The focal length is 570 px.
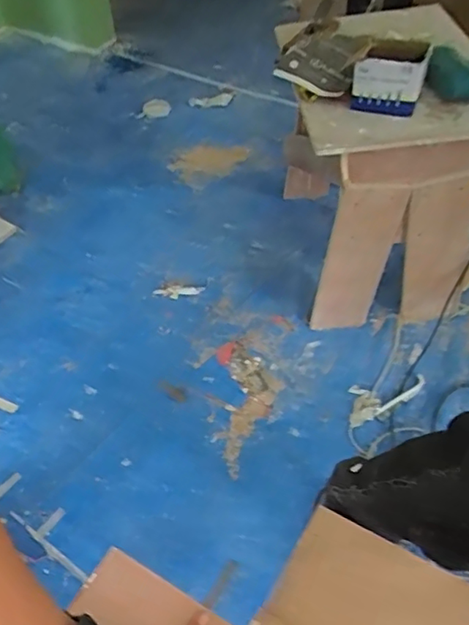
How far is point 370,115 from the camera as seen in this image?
1.255 metres

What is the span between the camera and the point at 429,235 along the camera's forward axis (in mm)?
1397

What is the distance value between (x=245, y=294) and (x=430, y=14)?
0.892 metres

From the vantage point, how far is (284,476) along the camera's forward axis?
1.234m

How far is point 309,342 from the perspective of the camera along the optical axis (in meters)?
1.512

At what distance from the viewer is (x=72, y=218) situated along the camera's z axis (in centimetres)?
184.9

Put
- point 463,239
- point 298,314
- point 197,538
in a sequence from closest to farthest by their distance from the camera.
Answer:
point 197,538 < point 463,239 < point 298,314

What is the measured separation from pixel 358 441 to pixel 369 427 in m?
0.043

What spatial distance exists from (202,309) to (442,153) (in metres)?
0.701

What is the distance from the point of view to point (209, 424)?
1310 millimetres

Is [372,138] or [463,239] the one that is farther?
[463,239]

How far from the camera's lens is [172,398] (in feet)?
4.426

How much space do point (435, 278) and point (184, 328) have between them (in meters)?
0.656

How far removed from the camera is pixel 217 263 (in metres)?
1.701

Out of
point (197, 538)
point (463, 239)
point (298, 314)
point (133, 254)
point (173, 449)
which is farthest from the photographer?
point (133, 254)

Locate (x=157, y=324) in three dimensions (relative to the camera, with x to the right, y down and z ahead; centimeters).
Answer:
(-21.3, 3.3, 155.4)

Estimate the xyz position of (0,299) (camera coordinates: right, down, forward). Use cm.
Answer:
(-67.8, -3.8, 160.5)

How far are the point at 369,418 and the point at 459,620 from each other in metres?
0.889

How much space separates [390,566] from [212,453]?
0.818 m

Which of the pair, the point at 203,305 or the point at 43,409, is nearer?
the point at 43,409

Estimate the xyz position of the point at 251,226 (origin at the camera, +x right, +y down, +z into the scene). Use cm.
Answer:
(5.0, -26.9, 181.4)

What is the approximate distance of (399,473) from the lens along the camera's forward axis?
782 mm

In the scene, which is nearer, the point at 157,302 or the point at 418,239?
the point at 418,239
